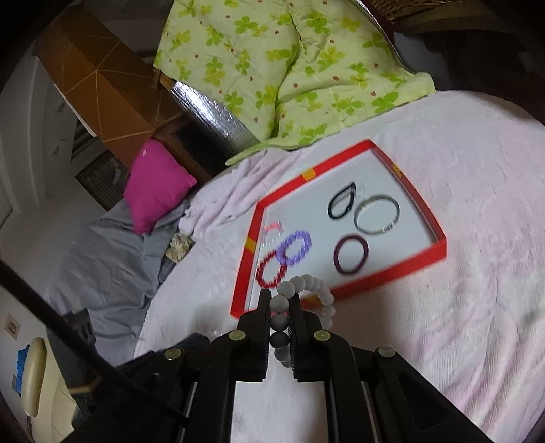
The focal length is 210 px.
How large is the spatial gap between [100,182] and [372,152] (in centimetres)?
485.8

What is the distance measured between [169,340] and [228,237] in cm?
28.4

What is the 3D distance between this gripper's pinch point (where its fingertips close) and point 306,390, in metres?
0.117

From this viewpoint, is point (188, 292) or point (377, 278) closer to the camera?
point (377, 278)

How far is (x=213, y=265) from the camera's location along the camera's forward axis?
0.451 meters

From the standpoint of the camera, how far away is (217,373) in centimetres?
5.8

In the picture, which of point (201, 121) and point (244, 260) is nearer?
point (244, 260)

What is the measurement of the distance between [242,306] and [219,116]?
0.965m

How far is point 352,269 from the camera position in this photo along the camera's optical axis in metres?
0.219

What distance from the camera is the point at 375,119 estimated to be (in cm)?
44.1

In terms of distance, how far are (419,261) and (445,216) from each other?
0.254ft

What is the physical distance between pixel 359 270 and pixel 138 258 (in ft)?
2.724

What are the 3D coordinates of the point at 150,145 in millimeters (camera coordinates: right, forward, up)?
(-586, 770, 440)

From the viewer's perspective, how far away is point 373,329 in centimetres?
16.5

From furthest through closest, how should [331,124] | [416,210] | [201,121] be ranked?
[201,121], [331,124], [416,210]

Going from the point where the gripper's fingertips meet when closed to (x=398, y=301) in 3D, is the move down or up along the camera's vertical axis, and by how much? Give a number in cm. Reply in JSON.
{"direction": "down", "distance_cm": 2.0}

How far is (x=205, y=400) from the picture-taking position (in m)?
0.046

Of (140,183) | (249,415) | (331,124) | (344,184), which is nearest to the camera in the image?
(249,415)

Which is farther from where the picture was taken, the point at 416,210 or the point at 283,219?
the point at 283,219

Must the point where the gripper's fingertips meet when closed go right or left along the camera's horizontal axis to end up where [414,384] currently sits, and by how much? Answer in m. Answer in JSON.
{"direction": "right", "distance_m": 0.048}

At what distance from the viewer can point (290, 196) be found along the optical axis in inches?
16.34

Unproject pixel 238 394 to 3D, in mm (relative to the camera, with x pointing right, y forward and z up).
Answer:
(-46, 202, -188)

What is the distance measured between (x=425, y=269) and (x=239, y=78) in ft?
3.003

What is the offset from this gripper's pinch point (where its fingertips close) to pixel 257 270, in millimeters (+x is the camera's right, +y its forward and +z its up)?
(-31, 199, -11)

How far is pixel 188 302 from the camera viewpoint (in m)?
0.424

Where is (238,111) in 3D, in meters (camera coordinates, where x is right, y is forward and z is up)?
(-0.165, 0.781, 0.564)

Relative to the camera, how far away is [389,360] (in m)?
0.062
